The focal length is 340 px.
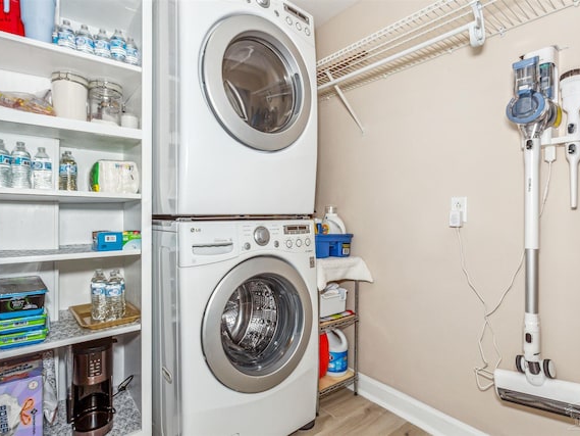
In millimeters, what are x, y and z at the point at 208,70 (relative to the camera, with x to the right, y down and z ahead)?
(-309, -558, 1300)

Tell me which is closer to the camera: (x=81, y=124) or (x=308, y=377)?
(x=81, y=124)

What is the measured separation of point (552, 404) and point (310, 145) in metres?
1.42

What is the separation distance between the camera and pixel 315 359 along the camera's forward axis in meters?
1.65

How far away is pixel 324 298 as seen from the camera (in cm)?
192

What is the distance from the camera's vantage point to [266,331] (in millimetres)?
1616

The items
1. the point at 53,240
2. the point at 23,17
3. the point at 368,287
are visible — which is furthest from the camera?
the point at 368,287

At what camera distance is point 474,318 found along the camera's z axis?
5.09 feet

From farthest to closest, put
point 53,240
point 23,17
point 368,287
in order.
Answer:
point 368,287 → point 53,240 → point 23,17

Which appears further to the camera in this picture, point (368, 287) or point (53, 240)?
point (368, 287)

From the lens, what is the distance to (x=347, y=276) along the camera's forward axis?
1.98m

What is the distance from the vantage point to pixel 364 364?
205cm

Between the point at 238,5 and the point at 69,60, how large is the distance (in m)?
0.70

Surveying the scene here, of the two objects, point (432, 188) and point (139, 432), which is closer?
point (139, 432)

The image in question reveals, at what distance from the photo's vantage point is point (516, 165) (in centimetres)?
141

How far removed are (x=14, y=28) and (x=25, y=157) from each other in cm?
45

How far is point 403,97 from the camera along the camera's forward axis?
1.84 metres

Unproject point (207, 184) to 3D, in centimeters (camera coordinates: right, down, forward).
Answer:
(-32, -13, 134)

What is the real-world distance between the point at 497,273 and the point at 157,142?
158 centimetres

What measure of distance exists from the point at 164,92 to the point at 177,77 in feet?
0.44

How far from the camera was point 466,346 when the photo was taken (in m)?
1.58

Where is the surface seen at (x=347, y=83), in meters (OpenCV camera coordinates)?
(0.36, -0.84, 2.13)

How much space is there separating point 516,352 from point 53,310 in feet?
6.67
